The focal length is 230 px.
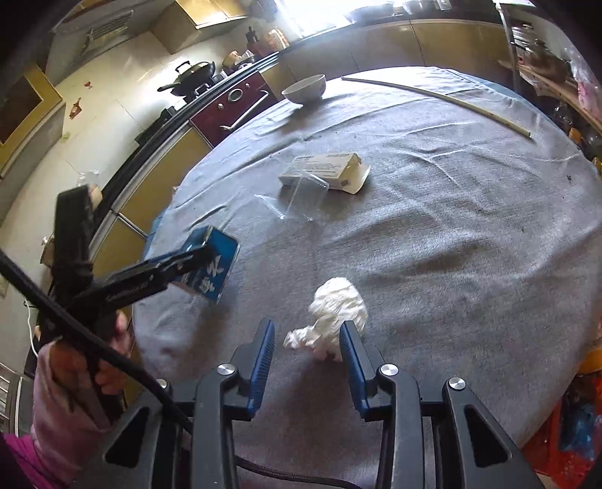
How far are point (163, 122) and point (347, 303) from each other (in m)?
1.11

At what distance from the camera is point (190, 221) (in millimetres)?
401

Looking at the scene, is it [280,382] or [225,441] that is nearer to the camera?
[225,441]

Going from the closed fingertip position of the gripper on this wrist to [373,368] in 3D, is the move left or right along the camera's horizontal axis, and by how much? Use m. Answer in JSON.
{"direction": "right", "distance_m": 0.025}

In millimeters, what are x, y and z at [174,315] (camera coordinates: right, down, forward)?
(-178, 68, 275)

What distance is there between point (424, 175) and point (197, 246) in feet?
0.79

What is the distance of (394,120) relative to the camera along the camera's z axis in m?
0.28

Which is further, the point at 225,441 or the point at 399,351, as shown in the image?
the point at 399,351

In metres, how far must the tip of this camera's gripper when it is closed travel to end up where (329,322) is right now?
0.02

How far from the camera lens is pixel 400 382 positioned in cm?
6.8

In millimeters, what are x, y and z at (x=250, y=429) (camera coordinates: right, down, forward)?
(-45, 135, 152)

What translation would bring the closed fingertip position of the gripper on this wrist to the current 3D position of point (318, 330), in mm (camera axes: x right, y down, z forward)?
(7, 6, 17)

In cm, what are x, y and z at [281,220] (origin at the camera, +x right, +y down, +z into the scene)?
(-2.7, -5.2, 26.5)

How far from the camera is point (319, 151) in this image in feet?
1.04

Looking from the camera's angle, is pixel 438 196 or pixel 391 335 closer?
pixel 391 335

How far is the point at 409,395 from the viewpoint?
0.06 meters

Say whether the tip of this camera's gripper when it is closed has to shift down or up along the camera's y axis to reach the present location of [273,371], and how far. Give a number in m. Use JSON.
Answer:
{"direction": "down", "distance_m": 0.049}

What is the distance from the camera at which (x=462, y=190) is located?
0.17 metres

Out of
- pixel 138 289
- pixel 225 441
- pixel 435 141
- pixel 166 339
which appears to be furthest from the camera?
pixel 166 339

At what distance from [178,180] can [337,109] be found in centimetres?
55.6

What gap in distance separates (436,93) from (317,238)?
1.178 feet

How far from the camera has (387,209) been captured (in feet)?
0.67

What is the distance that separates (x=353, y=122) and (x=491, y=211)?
273 millimetres

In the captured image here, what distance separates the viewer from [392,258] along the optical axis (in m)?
0.18

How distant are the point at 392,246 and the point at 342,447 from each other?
161 millimetres

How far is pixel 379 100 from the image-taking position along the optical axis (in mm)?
340

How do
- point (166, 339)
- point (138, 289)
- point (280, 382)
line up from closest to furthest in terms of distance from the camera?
point (138, 289), point (280, 382), point (166, 339)
